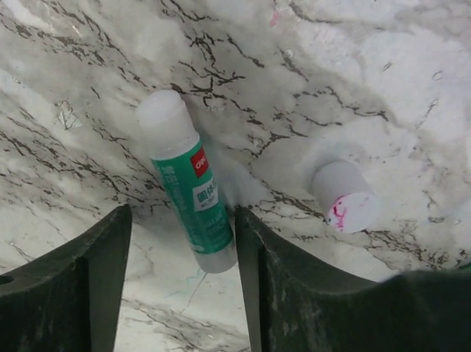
Operator: Side of the white cap at (349, 205) with respect to the end effector: left or right?
Robot: right
Operator: Let me know the depth of the white cap at (349, 205). [mm]
Robot: 124
Operator: By how much, and which way, is the green glue stick at (172, 139) off to the side of the gripper? [mm] Use signs: + is right.
Robot: -2
